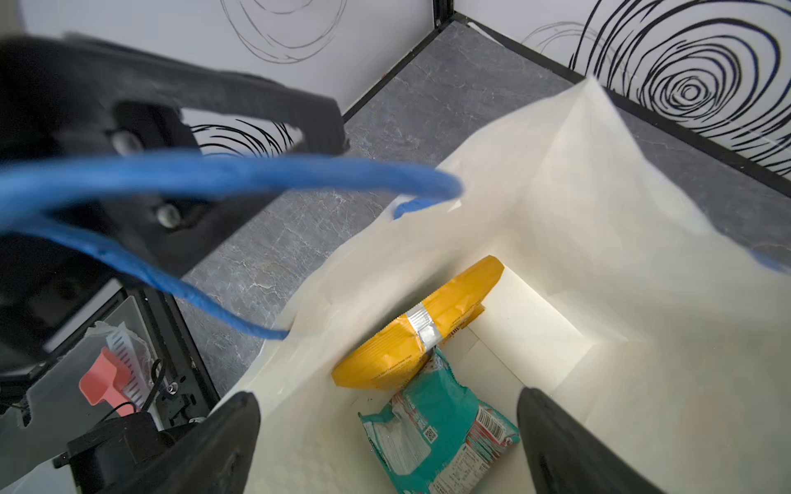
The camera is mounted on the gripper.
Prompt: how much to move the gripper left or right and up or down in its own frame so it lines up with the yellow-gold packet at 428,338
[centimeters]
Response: right by 3.5, then down by 7.6

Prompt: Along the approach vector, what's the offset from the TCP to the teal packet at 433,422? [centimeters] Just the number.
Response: 11.3

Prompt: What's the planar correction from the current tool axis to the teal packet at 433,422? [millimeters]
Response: right by 50, then down by 192

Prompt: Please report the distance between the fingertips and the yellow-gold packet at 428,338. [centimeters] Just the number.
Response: 13.5

